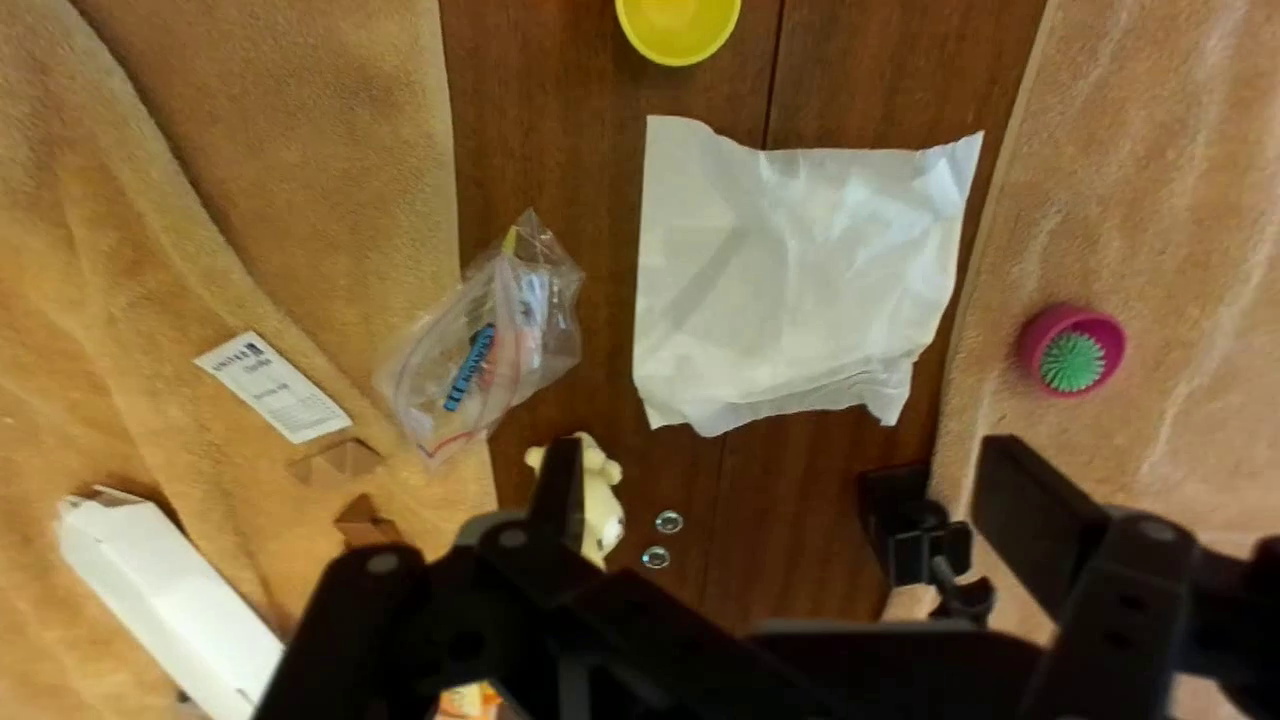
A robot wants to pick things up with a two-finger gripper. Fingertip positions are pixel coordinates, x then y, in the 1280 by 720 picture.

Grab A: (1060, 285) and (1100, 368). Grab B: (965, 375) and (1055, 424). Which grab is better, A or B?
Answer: A

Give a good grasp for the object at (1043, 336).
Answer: [[1015, 386], [1107, 293]]

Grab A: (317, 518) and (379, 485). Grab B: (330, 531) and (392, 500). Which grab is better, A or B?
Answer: B

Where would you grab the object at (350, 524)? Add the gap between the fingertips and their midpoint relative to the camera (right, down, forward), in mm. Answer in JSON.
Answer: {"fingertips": [[362, 535], [369, 492]], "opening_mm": 38, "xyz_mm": [-193, 103, 505]}

